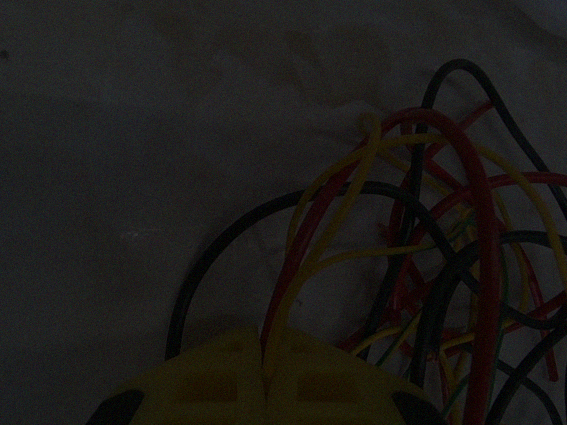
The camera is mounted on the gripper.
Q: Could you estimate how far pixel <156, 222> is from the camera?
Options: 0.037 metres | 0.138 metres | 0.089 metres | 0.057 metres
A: 0.089 metres
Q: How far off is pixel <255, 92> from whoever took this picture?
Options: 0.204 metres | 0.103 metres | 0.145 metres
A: 0.103 metres
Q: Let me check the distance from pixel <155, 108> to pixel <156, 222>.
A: 0.026 metres
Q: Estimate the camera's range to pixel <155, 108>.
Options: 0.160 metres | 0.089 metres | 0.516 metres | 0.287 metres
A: 0.089 metres
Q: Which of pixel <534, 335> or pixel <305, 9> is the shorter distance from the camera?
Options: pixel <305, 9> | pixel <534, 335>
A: pixel <305, 9>
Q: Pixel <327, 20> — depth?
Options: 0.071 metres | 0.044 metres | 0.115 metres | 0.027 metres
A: 0.115 metres
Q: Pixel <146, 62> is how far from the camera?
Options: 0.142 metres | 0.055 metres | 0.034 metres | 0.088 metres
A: 0.088 metres
